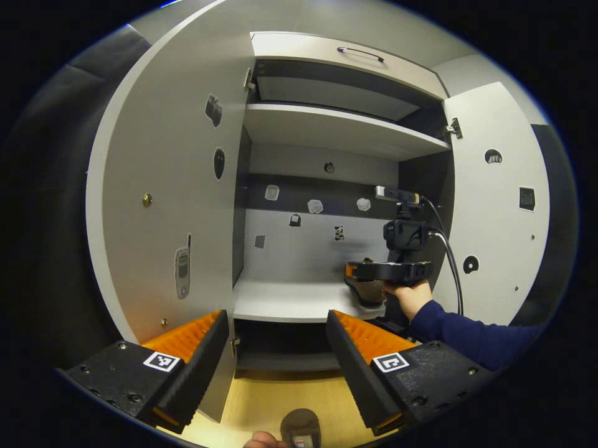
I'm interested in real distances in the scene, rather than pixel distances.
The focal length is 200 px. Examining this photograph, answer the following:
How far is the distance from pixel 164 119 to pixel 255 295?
44.8 centimetres

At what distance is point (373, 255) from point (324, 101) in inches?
23.40

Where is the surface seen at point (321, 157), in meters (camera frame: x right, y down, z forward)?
(0.072, -0.226, 0.569)

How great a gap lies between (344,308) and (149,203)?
44.4 centimetres

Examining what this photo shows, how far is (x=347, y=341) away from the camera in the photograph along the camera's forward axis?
9.6cm

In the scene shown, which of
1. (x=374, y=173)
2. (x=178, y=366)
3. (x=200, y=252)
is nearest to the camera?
(x=178, y=366)

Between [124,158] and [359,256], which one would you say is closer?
[124,158]

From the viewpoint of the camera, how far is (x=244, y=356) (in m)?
0.390

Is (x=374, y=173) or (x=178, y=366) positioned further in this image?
(x=374, y=173)

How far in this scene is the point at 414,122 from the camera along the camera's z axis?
468mm

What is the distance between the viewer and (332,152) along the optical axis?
0.568 metres

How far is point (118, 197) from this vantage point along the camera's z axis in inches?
2.59

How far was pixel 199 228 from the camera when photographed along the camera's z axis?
177 millimetres

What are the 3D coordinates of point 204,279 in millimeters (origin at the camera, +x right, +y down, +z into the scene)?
(-103, 70, 192)

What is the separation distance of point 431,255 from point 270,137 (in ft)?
1.729

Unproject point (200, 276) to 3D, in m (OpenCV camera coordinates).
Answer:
(-0.102, 0.063, 0.183)

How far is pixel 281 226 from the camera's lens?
1.955 ft

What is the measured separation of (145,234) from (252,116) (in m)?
0.333

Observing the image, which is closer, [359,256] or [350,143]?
[350,143]

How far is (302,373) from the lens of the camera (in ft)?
1.361

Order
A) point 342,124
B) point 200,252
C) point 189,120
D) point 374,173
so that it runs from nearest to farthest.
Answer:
point 189,120 → point 200,252 → point 342,124 → point 374,173

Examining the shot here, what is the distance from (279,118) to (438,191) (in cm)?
42.4

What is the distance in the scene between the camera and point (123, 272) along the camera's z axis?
0.071 m
